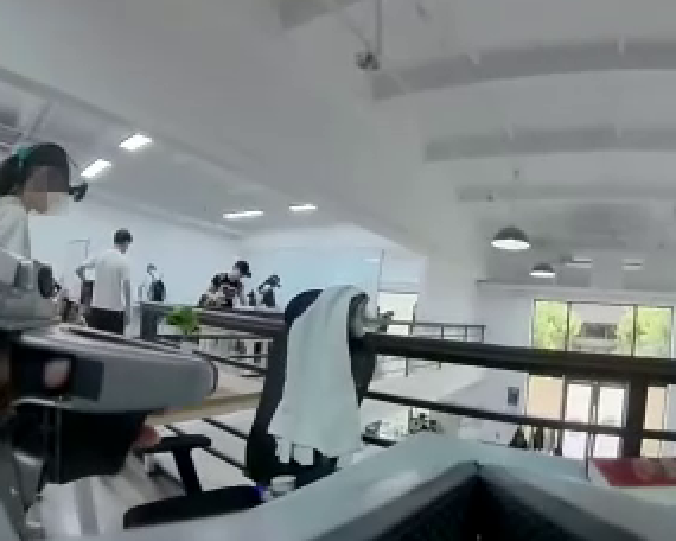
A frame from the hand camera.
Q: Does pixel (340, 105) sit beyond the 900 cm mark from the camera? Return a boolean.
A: false
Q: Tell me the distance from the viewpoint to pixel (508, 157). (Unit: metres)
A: 4.624
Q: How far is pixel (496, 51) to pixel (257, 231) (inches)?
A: 193.7
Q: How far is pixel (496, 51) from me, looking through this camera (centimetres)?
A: 314.9
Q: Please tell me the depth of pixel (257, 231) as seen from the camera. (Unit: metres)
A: 6.804
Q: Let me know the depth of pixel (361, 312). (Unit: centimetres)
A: 113.0
